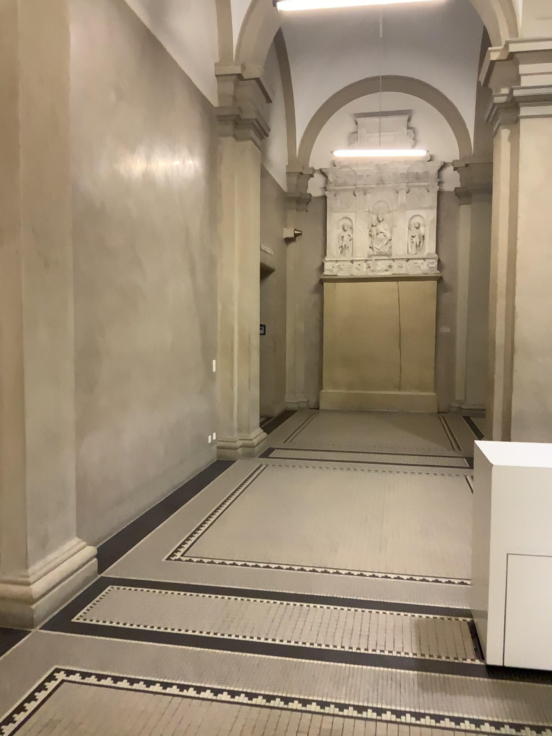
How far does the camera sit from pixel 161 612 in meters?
3.50

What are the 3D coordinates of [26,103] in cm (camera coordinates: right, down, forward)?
(-138, -142, 339)

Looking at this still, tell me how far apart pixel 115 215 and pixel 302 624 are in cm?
320

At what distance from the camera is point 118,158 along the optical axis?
481 cm

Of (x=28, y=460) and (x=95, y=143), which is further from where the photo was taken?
(x=95, y=143)

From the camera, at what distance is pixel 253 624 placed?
3369mm

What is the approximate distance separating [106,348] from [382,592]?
2.56 meters

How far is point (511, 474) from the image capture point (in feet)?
9.27

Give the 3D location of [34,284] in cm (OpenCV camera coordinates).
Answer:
(-132, -41, 337)

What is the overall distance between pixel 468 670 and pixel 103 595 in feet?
6.89

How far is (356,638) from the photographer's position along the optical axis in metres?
3.22

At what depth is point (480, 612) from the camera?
3477mm

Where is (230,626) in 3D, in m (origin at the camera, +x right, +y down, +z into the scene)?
(-0.24, 1.45, 3.34)

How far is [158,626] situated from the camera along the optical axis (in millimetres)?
3318

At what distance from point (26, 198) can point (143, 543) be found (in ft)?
8.53

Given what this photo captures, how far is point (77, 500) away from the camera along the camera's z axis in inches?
167

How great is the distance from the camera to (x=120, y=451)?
16.0ft

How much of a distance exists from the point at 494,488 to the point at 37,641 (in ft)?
7.93

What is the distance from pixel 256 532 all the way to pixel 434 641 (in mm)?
1892
